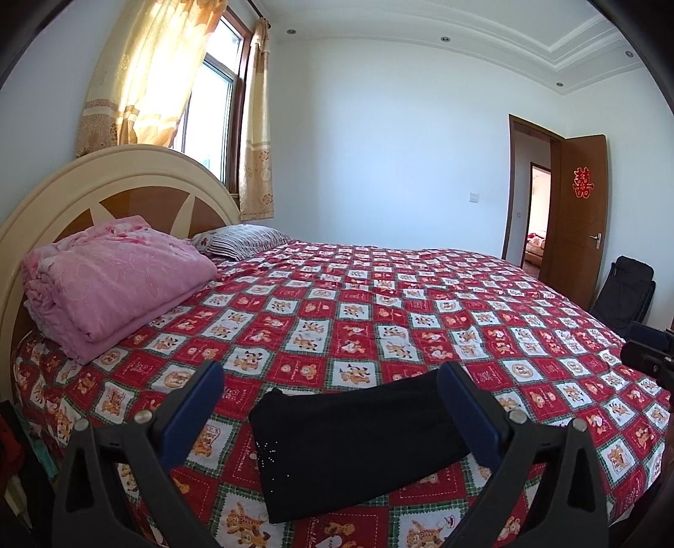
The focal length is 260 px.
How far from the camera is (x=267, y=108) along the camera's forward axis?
1616 mm

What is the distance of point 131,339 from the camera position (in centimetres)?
43.9

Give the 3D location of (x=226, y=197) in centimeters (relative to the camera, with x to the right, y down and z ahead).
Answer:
(-66.6, -58.6, 151.6)

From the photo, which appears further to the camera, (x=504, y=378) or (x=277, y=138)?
(x=277, y=138)

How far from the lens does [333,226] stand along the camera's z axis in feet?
8.015

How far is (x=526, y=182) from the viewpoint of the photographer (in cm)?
326.6

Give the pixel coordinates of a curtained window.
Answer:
(211, 97)

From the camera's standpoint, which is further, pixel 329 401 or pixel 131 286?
pixel 131 286

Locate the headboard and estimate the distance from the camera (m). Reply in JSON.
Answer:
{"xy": [127, 181], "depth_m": 0.711}

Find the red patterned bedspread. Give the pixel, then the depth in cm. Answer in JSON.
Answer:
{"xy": [379, 304], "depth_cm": 71.0}

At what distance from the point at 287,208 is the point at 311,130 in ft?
2.700

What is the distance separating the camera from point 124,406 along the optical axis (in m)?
0.275

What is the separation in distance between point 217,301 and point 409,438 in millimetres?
608

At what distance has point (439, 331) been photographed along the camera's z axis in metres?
0.596

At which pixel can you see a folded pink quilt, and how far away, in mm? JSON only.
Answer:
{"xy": [114, 283], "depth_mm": 406}

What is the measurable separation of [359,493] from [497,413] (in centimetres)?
22.6

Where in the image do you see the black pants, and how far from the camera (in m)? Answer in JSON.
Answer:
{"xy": [358, 443], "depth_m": 0.267}

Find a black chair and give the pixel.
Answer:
(624, 291)

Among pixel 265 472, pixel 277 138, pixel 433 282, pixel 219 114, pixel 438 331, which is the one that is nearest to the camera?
pixel 265 472

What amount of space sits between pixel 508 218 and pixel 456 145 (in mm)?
947

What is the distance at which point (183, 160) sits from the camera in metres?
1.021

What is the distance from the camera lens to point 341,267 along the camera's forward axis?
3.479 feet

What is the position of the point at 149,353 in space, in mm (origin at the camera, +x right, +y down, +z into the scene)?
(-353, 129, 406)
